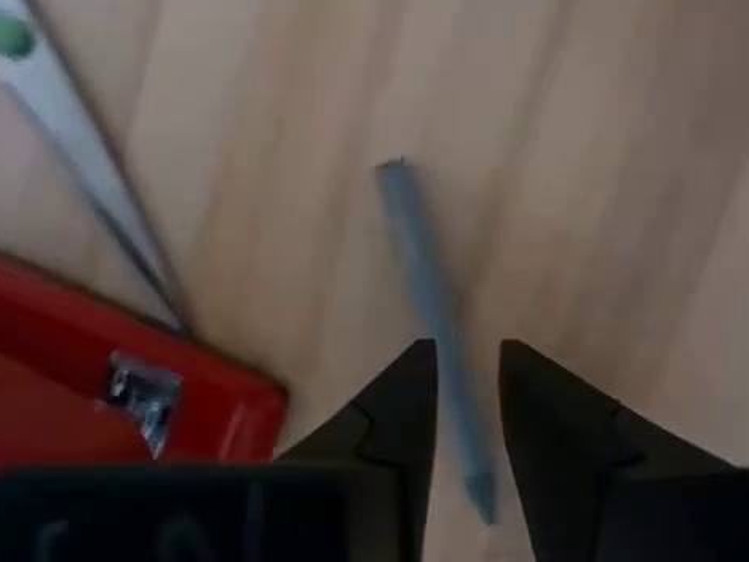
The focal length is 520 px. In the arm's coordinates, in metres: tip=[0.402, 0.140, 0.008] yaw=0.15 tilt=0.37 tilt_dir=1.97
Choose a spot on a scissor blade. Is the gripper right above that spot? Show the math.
Scissor blade: pixel (31, 75)
Where the gripper would land: (478, 360)
Offset right in the image ≈ -0.106 m
Offset up in the image ≈ 0.068 m
Image right, in the arm's axes = (cos(yaw), sin(yaw)) = (cos(0.15), sin(0.15)) = (0.989, 0.149)
Image up, in the arm's axes = (-sin(yaw), cos(yaw)) = (-0.149, 0.989)
Move = offset right · image right + offset up · image up = -0.106 · (0.989, 0.149) + 0.068 · (-0.149, 0.989) = (-0.115, 0.051) m
New position = tip + move = (0.402, 0.140) + (-0.115, 0.051) = (0.287, 0.191) m
Length of the move = √((-0.115)² + 0.051²) = 0.126 m
Lined up (within 0.02 m)? 0.126 ≥ 0.02, so no
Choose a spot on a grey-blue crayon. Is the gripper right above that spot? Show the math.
Grey-blue crayon: pixel (400, 192)
Where the gripper would land: (478, 360)
Offset right in the image ≈ -0.018 m
Offset up in the image ≈ 0.039 m
Image right, in the arm's axes = (cos(yaw), sin(yaw)) = (cos(0.15), sin(0.15)) = (0.989, 0.149)
Image up, in the arm's axes = (-sin(yaw), cos(yaw)) = (-0.149, 0.989)
Move = offset right · image right + offset up · image up = -0.018 · (0.989, 0.149) + 0.039 · (-0.149, 0.989) = (-0.024, 0.036) m
New position = tip + move = (0.402, 0.140) + (-0.024, 0.036) = (0.378, 0.176) m
Length of the move = √((-0.024)² + 0.036²) = 0.043 m
Lined up (within 0.02 m)? 0.043 ≥ 0.02, so no
